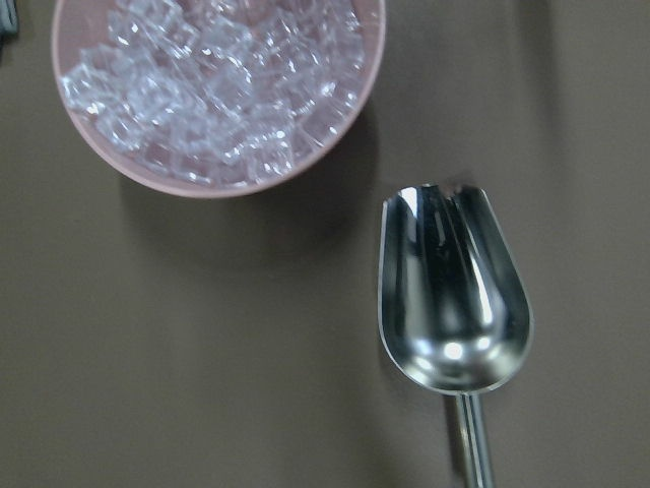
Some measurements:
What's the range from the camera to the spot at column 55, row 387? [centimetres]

The depth is 37.6cm.

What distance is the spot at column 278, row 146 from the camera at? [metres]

About 0.303m.

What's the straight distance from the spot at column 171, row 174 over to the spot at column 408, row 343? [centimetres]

Around 18.9cm.

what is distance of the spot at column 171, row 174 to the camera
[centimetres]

Looks like 29.6cm.

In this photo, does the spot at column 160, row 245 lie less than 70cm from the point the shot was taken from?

Yes

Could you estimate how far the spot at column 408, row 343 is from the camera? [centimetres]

Close to 31.2cm.

